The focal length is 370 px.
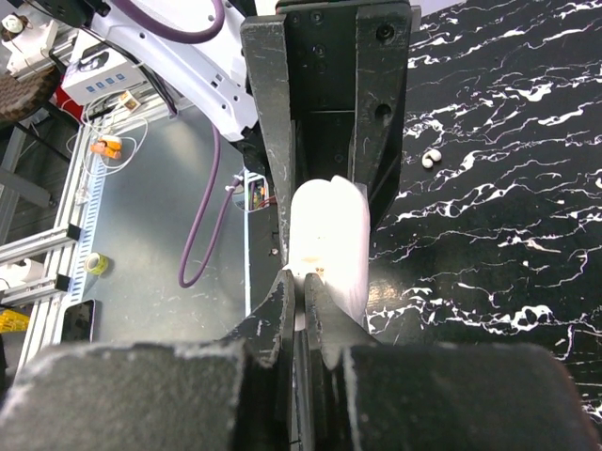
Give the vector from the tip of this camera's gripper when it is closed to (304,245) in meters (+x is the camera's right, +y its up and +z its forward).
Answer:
(0.002, 0.012, 0.011)

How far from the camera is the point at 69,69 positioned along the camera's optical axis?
2.989ft

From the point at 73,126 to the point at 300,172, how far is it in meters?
2.622

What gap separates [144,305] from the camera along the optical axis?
0.606m

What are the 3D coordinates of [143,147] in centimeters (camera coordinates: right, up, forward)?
(-34.3, 17.4, 78.0)

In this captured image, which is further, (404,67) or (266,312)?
(404,67)

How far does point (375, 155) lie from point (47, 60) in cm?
133.3

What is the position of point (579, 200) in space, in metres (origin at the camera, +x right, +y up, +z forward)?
(0.330, 0.035, 0.436)

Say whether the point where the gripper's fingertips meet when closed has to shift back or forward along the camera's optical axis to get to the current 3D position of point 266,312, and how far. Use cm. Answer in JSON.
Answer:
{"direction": "back", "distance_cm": 5.2}

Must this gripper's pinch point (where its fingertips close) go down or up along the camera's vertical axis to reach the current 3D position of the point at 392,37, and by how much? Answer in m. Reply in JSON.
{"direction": "up", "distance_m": 0.100}

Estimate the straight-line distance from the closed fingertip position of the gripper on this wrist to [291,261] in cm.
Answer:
1.4

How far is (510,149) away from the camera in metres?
0.493

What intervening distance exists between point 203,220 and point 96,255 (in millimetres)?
221

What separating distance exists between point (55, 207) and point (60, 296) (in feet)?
5.849

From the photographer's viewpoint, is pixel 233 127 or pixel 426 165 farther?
pixel 426 165

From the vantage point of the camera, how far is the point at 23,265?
76.1 cm

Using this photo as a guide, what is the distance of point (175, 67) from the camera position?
40.6cm

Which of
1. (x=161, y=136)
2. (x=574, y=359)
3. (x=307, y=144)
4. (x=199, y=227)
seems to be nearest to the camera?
(x=307, y=144)

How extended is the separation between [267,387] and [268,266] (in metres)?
0.506

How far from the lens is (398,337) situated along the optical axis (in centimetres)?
44.7

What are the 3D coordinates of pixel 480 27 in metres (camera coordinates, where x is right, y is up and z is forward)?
(0.286, 0.329, 0.594)

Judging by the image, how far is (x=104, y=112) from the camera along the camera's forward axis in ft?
2.920

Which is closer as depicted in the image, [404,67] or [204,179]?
[404,67]

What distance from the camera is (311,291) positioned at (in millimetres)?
115

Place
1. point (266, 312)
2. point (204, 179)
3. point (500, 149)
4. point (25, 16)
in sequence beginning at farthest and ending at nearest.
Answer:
1. point (25, 16)
2. point (204, 179)
3. point (500, 149)
4. point (266, 312)

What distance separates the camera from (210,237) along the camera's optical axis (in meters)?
0.613

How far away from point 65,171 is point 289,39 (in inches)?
100.81
